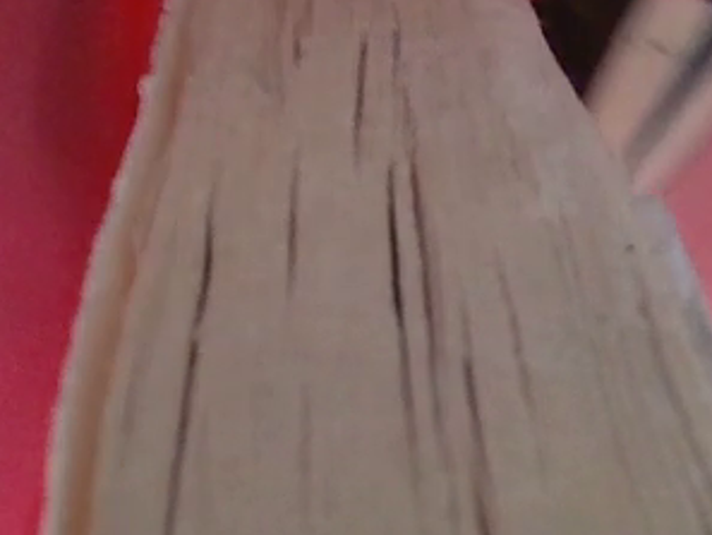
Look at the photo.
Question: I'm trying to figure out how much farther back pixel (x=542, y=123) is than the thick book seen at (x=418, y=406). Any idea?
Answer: 0.021 m

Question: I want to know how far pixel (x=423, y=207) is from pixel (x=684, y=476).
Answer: 0.028 m

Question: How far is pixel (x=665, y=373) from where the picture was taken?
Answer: 0.065 m

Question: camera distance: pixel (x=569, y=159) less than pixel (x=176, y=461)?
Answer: Nope

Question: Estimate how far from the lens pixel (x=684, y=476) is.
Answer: 0.060 m

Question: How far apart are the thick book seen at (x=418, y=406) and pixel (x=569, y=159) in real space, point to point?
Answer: 0.029 m

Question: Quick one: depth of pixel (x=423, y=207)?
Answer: 0.073 m

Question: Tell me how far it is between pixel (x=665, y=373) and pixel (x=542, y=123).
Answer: 0.026 m

